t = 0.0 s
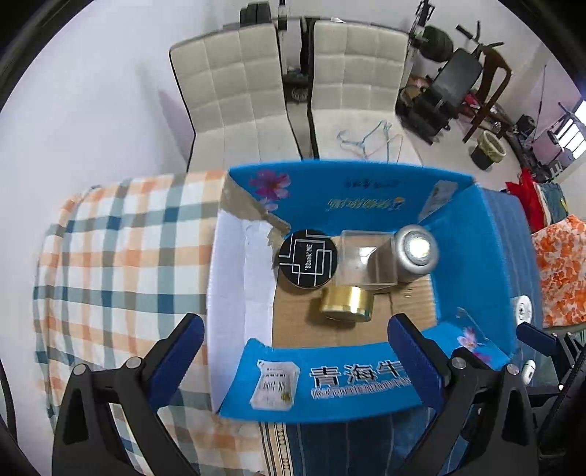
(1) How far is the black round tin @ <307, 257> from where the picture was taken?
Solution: 11.1 inches
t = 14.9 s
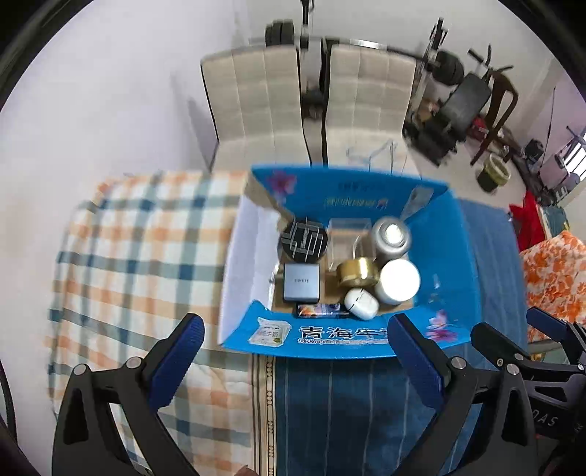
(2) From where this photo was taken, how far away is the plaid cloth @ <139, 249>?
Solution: 15.4 inches
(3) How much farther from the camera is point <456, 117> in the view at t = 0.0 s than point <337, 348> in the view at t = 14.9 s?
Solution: 34.1 inches
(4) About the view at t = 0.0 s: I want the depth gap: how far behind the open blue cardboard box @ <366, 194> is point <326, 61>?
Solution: 13.8 inches
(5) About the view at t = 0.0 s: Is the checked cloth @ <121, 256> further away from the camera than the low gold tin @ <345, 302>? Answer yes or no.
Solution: Yes
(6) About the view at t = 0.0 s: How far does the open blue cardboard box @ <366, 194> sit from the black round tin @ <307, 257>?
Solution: 4.5 inches
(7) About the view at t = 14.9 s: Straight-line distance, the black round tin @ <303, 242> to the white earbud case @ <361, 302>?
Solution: 5.1 inches
